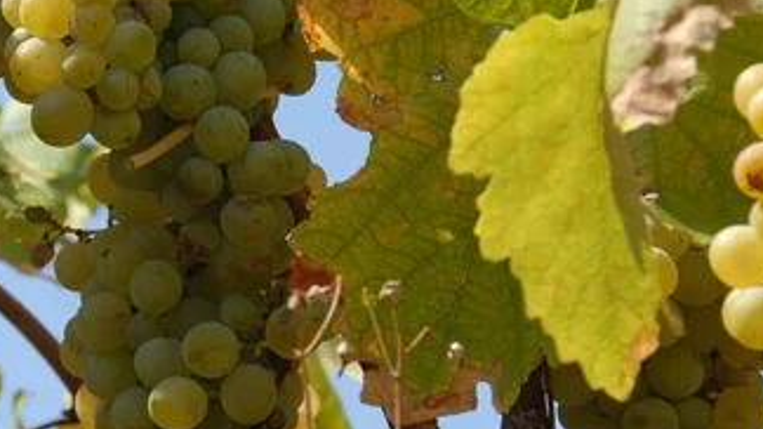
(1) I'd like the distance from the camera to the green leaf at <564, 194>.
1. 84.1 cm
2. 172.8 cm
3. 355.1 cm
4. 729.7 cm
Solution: 1
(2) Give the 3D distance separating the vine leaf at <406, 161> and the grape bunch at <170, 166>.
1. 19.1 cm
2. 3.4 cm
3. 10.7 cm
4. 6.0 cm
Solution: 3
